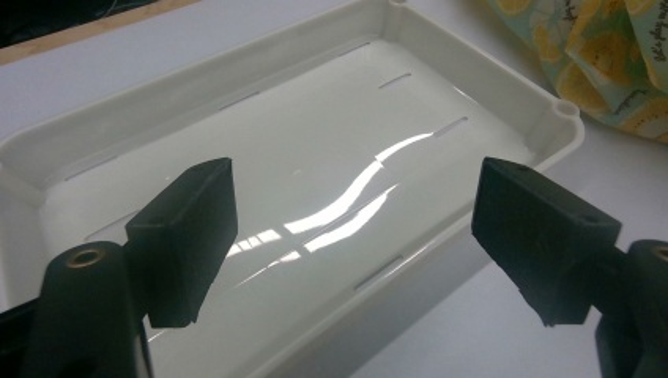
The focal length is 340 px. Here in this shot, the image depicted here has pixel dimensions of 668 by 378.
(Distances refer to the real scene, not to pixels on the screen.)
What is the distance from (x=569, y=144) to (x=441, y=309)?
0.126m

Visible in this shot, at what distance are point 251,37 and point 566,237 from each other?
1.061 ft

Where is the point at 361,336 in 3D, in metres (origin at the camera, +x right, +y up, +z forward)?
(0.014, -0.076, 0.178)

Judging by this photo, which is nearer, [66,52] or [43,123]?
[43,123]

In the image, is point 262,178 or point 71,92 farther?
point 71,92

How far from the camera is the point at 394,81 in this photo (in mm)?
288

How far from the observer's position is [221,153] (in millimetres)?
246

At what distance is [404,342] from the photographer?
0.176 m

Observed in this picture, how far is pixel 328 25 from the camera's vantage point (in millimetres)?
289

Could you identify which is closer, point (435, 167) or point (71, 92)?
point (435, 167)

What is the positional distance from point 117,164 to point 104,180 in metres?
0.014

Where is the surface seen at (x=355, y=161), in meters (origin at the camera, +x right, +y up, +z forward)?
(0.015, 0.020, 0.242)

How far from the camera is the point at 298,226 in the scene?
214 millimetres

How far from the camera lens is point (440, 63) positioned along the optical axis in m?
0.286

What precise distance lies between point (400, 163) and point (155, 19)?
0.291 metres

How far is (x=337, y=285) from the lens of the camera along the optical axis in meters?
0.193

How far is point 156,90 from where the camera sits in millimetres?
238

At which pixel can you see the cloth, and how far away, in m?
(599,54), 0.229 m
